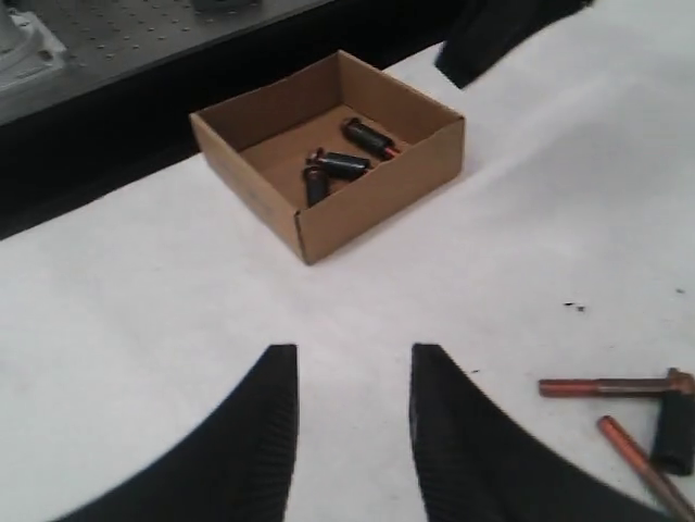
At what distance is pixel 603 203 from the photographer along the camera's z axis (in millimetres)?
383

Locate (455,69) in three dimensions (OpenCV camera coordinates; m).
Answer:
(0.061, -0.096, 0.306)

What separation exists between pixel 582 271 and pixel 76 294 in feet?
1.097

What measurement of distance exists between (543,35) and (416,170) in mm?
289

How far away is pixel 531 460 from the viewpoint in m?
0.073

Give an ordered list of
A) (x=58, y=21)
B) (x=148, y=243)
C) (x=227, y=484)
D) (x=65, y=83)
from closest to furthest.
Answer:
(x=227, y=484), (x=148, y=243), (x=65, y=83), (x=58, y=21)

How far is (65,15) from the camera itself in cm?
55.3

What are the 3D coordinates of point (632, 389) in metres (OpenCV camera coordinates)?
(0.144, 0.077, 0.275)

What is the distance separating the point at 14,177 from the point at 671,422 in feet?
1.609

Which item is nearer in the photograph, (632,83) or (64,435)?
(64,435)

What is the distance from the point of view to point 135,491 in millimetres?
66

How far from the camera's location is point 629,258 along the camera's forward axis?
1.136 ft

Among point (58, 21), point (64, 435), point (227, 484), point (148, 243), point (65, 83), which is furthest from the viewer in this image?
point (58, 21)

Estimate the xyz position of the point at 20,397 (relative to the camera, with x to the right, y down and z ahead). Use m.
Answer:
(-0.192, 0.093, 0.316)

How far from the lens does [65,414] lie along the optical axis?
0.306m

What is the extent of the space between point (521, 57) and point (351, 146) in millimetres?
213

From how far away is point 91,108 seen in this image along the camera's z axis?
457 mm

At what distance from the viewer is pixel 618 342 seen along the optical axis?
30.5cm

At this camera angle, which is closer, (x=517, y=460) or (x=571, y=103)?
(x=517, y=460)

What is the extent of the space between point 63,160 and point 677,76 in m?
0.546

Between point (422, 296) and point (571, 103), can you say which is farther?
point (571, 103)

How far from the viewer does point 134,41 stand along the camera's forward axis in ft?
1.638

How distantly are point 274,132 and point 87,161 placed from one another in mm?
166
